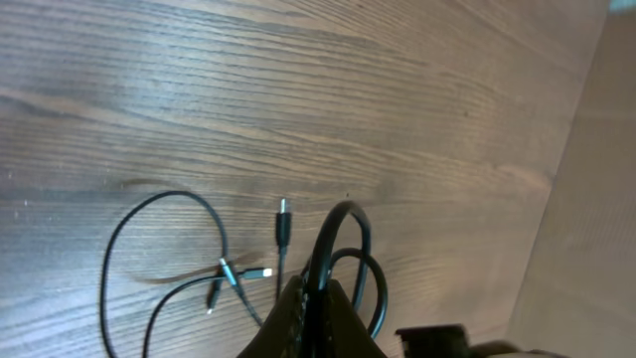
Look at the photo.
Query: If you measured from the camera, how much farther would the surface at column 411, row 123 be than the surface at column 55, row 135? Tell me briefly.
Result: Something like 199 mm.
Query: How far away from the viewer does the surface at column 483, row 116 sit? Tell me briefly.
Result: I'd estimate 528 mm.
Query: I need to know: is the surface at column 22, row 138 over 100 mm from the camera?
Result: Yep.
Query: From the surface at column 55, row 135, how far is the surface at column 436, row 230? Tell me briefly.
Result: Close to 507 mm.
Query: How far off is the surface at column 436, row 230 from whoever took this picture? Tell me briefly.
Result: Estimated at 537 mm.
Query: Depth of the surface at column 72, row 324 from the viewer? Tell me briefly.
Result: Estimated at 284 mm.
Query: Estimate the real-world distance between the surface at column 608, row 62 and the surface at column 22, row 138. Tell me briefly.
Result: 945 mm or so.
